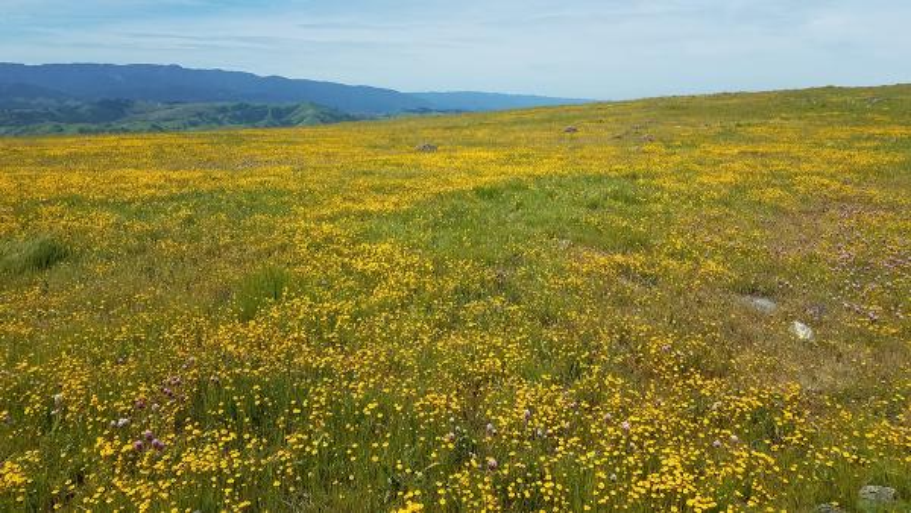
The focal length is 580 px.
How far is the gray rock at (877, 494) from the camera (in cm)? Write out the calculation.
Opposite edges: (858, 493), (896, 495)
Actual size ≈ 37.1 cm
Apparent size = √((896 - 858)² + (495 - 493)²) = 38 px
Depth = focal length × actual size / apparent size = 580 × 37.1 / 38 = 566.3 cm
